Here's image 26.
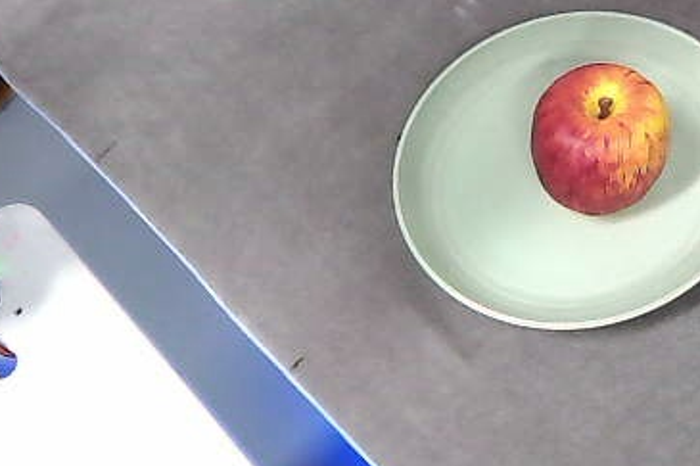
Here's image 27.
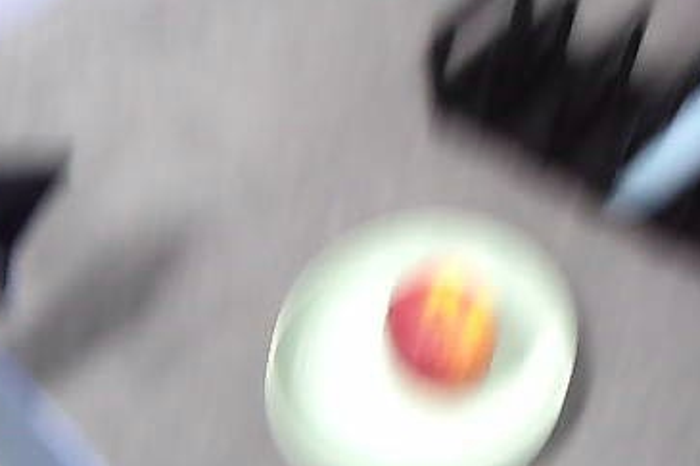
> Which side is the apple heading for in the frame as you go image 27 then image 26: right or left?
right
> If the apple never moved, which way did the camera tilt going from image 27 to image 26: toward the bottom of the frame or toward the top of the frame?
toward the bottom of the frame
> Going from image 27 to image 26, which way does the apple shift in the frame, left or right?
right
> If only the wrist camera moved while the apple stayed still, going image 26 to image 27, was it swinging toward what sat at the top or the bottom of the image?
the top
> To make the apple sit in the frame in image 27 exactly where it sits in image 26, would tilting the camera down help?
yes
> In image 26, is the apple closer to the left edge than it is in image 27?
no
